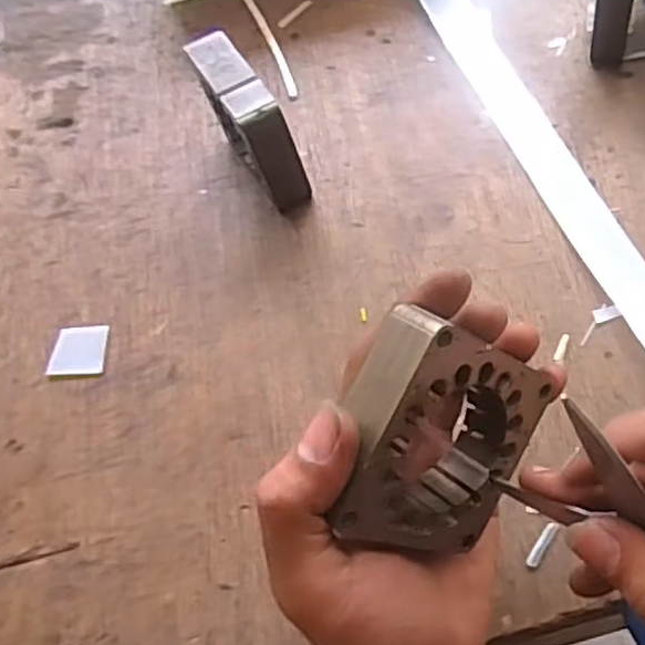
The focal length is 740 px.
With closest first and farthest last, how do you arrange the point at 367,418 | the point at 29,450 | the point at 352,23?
the point at 367,418 < the point at 29,450 < the point at 352,23

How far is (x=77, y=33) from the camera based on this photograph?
56.7 centimetres

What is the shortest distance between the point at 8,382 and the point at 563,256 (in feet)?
0.984

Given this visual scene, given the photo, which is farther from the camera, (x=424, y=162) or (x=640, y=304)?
(x=424, y=162)

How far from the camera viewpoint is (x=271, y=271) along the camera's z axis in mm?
438

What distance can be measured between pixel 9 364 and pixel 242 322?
119 mm

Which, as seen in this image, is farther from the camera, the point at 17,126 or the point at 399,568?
the point at 17,126

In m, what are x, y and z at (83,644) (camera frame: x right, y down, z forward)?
(-0.097, 0.141, 0.363)

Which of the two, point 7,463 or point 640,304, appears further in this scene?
point 7,463

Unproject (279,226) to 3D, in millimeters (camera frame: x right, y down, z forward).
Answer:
(-20, -57, 451)

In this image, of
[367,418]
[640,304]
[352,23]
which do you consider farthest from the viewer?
[352,23]

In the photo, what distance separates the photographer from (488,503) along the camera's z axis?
274 mm

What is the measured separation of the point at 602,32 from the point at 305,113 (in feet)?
0.645

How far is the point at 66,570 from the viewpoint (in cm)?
38.2

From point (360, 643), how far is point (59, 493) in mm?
211

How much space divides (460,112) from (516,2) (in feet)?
0.364

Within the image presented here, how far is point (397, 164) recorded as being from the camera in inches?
17.92

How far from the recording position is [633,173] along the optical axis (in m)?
0.413

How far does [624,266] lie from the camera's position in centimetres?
37.8

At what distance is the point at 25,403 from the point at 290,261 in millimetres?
149

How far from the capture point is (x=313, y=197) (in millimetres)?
454

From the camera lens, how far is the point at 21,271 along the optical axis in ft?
1.533

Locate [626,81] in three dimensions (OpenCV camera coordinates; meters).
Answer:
(0.201, -0.160, 0.450)
